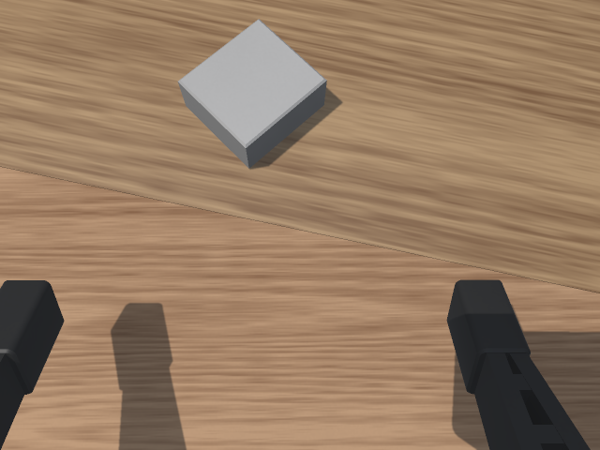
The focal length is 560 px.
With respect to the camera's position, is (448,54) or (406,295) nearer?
(406,295)

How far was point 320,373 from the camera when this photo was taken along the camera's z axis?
15.0cm

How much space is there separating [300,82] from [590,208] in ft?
0.306

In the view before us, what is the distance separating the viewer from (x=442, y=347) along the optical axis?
15.3cm

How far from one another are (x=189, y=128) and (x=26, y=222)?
0.054 m

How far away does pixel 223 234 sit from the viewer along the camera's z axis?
0.162m

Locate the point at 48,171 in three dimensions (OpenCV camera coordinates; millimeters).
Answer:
(-75, -16, 166)

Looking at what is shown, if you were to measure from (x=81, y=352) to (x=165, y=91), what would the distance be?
0.269 ft

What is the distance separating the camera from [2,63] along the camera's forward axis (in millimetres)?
178

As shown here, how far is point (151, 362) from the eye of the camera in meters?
0.150

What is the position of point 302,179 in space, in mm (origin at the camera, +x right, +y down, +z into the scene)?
(1, -14, 167)

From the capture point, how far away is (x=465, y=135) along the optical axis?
173 mm

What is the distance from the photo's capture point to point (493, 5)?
188 millimetres

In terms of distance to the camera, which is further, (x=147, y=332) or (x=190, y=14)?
(x=190, y=14)

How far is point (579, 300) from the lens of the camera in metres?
0.158

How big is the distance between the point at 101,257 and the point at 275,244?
0.049 metres
